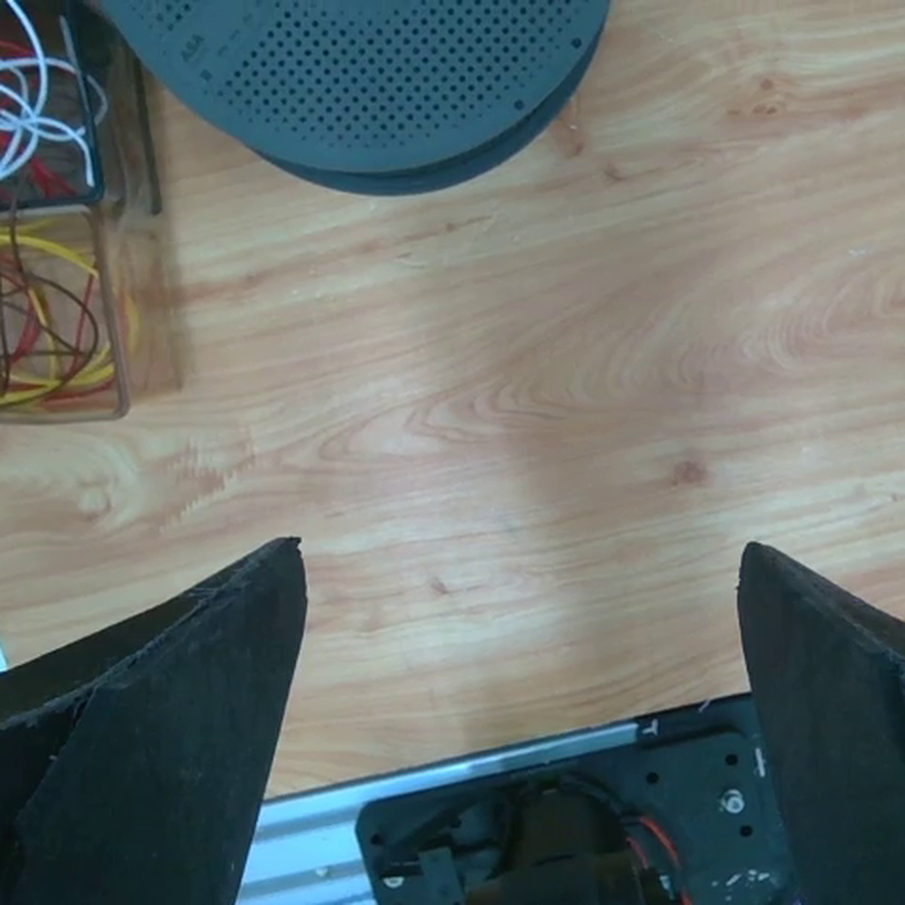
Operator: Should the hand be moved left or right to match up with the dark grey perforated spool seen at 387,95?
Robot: Left, as far as I can tell.
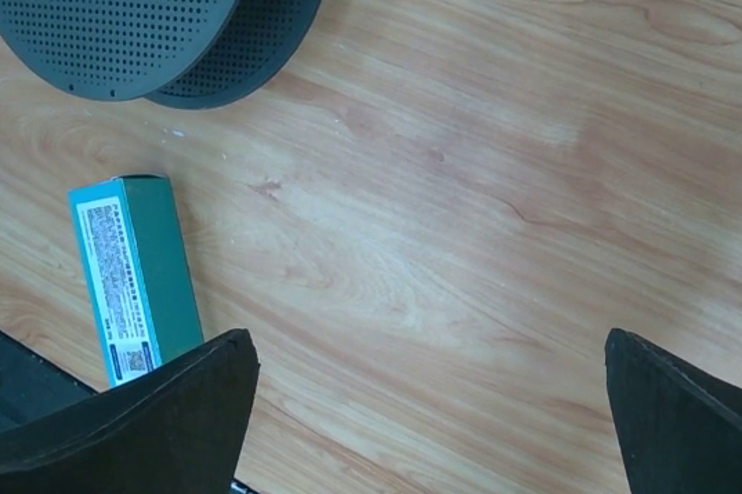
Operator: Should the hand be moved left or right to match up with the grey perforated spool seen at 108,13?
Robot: Left, as far as I can tell.
